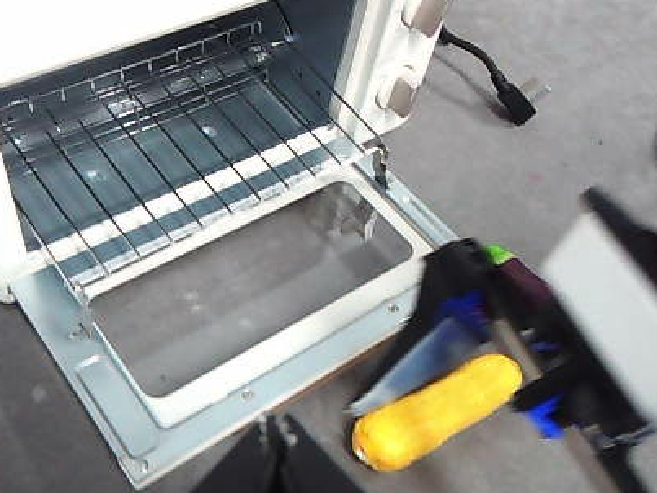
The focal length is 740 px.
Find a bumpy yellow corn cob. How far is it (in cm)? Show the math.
Position in the image: (396, 435)
Edges: (425, 387), (450, 437)
Span in pixels = √((450 − 425)² + (437 − 387)²) = 56 px
Actual span ≈ 3.4 cm
Distance from the camera = focal length × actual span ÷ span in pixels = 740 × 3.4 ÷ 56 = 44.9 cm
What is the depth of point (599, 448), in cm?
30.6
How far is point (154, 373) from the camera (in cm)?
49.8
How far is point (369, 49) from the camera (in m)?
0.53
